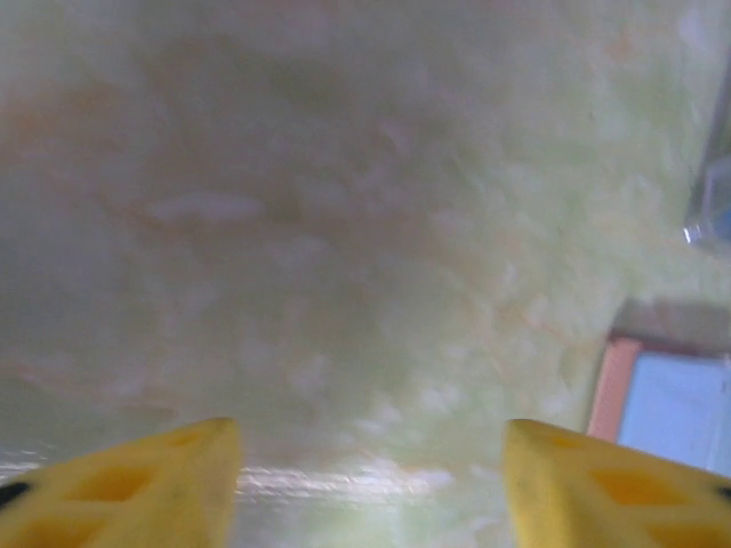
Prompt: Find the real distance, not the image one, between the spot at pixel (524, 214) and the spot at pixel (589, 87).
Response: 60 millimeters

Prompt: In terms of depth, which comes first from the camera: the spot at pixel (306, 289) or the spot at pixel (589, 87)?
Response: the spot at pixel (306, 289)

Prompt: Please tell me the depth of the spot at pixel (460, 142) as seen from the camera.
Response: 160 millimeters

